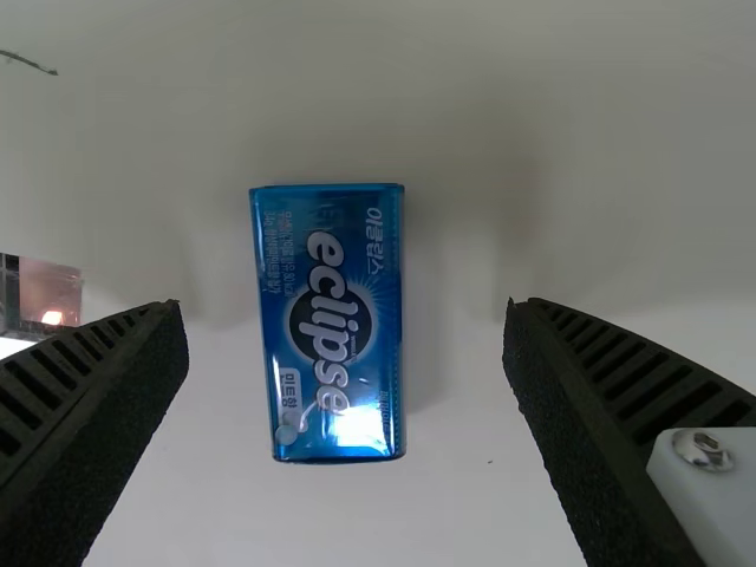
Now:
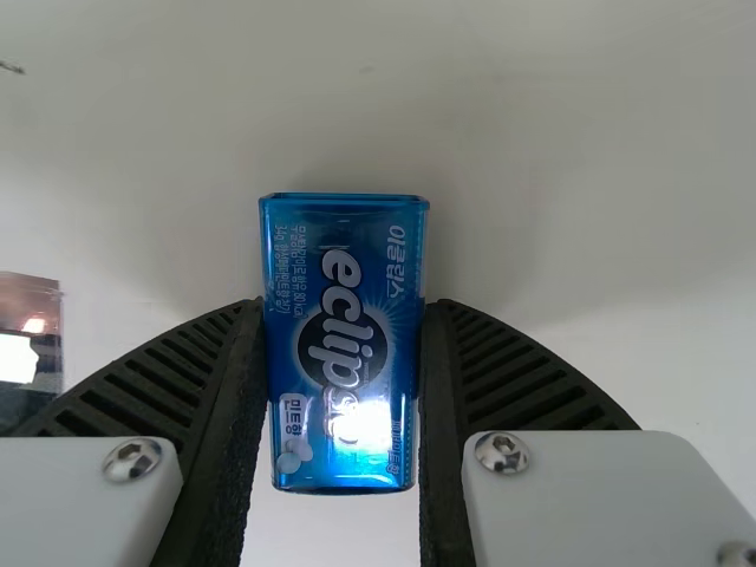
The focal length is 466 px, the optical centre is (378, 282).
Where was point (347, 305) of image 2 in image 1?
[333, 283]
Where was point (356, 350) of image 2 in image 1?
[342, 325]
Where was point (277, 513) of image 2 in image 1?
[269, 495]
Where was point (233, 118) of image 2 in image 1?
[234, 110]
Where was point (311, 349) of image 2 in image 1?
[301, 325]
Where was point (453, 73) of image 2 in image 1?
[441, 70]
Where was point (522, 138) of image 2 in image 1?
[508, 132]
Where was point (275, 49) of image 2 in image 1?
[275, 46]
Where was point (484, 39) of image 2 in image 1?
[471, 38]
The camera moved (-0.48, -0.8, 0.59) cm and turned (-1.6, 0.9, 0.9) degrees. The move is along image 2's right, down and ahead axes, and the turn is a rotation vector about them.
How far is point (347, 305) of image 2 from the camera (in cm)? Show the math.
Match in image 1: (333, 283)
Lens distortion: small
Corrected for the turn = (333, 283) rotated by (1.6, -0.9, -0.9) degrees = (326, 271)
Shift in y = 271 - 305 = -34 px
Pixels from centre = 271 - 282 = -11 px
Depth = (focal length * move down - pixels from centre * move ahead) / shift = (466 * (-0.8) - (-11) * 0.59) / (-34) = (-372.8 - (-6.49)) / (-34) = -366.31 / (-34) = 10.8 cm
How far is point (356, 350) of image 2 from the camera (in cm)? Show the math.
Match in image 1: (342, 325)
Lens distortion: small
Corrected for the turn = (342, 325) rotated by (1.6, -0.9, -0.9) degrees = (335, 313)
Shift in y = 313 - 350 = -37 px
Pixels from centre = 313 - 282 = 31 px
Depth = (focal length * move down - pixels from centre * move ahead) / shift = (466 * (-0.8) - 31 * 0.59) / (-37) = (-372.8 - 18.29) / (-37) = -391.09 / (-37) = 10.6 cm
